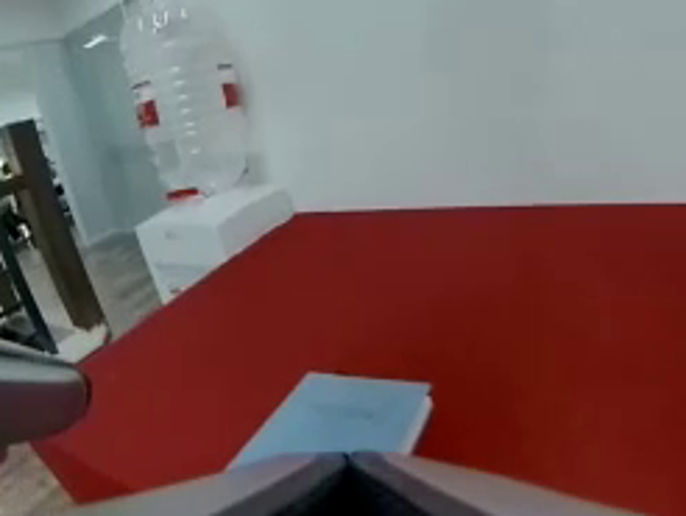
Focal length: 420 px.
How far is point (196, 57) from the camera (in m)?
0.895
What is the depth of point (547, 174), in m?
0.810
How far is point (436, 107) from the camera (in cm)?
85.9
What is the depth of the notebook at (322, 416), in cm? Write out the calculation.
Actual size ≈ 16.6 cm
Endpoints: (265, 421), (429, 408)
Size in pixels = √((429 − 265)² + (421 − 408)²) = 165 px
Distance from the camera = focal length × actual size ÷ size in pixels = 420 × 16.6 ÷ 165 = 42.3 cm
